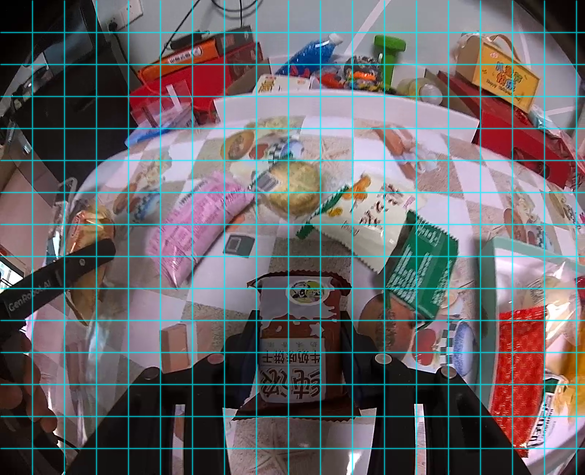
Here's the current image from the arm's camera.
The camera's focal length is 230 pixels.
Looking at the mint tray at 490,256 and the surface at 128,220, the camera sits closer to the mint tray at 490,256.
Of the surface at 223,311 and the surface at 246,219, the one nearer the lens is the surface at 223,311.
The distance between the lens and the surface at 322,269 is 16 cm.
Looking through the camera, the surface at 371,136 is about 22 cm away.
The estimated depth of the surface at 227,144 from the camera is 24 cm.
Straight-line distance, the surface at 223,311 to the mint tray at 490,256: 21 cm.
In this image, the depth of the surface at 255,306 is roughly 16 cm.
